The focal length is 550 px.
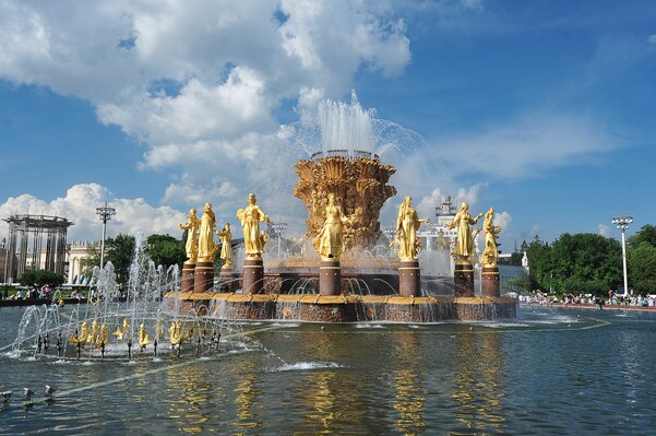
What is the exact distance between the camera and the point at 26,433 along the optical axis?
25.8 feet

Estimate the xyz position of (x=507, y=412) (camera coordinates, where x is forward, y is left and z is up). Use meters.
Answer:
(9.23, -2.99, -3.25)

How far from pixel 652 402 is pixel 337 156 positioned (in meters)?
26.7

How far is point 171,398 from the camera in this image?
10.0m

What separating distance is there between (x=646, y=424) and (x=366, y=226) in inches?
1063

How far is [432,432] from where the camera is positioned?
808 cm

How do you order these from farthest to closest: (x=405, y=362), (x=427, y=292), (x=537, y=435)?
(x=427, y=292), (x=405, y=362), (x=537, y=435)

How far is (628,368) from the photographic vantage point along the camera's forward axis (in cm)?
1404

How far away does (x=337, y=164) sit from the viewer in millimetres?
35049

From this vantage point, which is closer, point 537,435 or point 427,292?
point 537,435

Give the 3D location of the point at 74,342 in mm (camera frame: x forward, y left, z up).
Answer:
(15752, 7266, -3573)

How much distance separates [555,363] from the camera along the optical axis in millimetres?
14605

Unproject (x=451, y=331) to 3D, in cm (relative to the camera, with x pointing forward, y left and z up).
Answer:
(2208, -493, -454)

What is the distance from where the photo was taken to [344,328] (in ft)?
74.9

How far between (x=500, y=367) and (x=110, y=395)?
8968 mm

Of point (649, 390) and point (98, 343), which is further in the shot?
point (98, 343)

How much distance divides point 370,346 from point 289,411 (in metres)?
8.16

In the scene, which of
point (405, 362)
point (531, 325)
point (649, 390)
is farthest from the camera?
point (531, 325)

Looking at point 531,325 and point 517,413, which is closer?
point 517,413

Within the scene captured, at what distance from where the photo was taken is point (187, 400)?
983cm

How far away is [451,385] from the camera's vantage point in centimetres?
1134

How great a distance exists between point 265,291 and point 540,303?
139 ft

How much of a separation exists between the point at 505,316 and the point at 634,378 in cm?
1645
